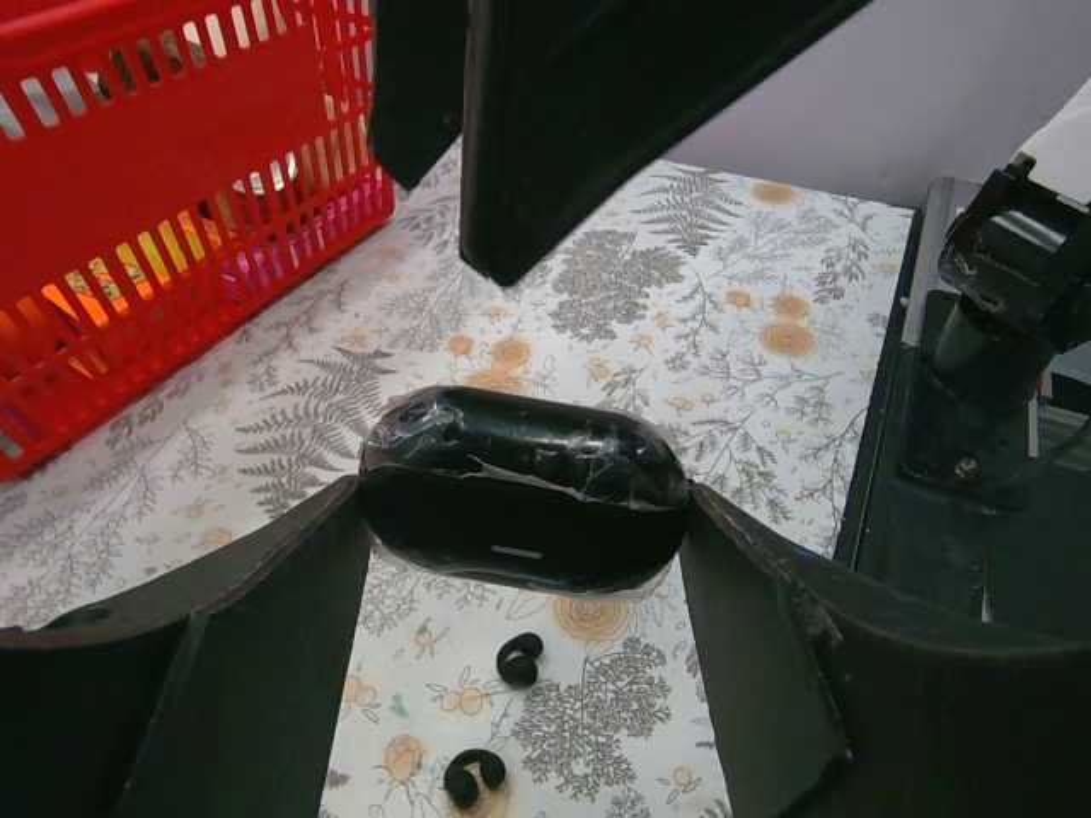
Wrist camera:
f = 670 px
Q1. Tell me the width of the glossy black oval charging case in the real world. Use a full sentence.
A1. Side to side, the width of the glossy black oval charging case is about 3.6 cm.

Q2. Depth check: which is nearer the camera, the glossy black oval charging case or the fern-print cloth? Use a full sentence.
A2. Of the glossy black oval charging case and the fern-print cloth, the one in front from the camera's view is the glossy black oval charging case.

Q3. Actual length of the glossy black oval charging case, please. Use a full sentence.
A3. Measured along its longest side, the glossy black oval charging case is about 6.3 cm.

